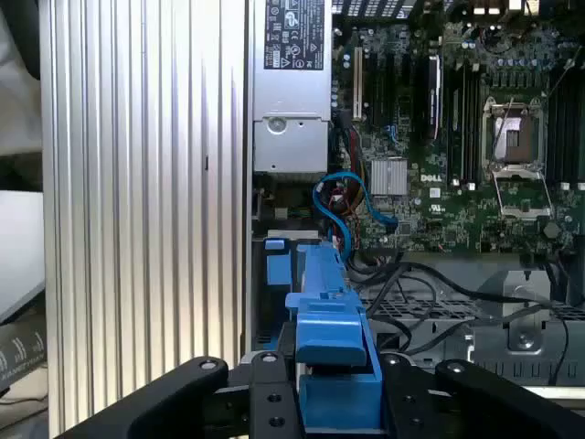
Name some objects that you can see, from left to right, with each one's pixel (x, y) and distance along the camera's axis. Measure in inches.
- black cable: [368, 270], 17.6 in
- black cable: [385, 271], 17.6 in
- black cable: [404, 330], 14.7 in
- green motherboard: [488, 166], 17.5 in
- black cable: [529, 310], 13.5 in
- black cable: [555, 285], 17.8 in

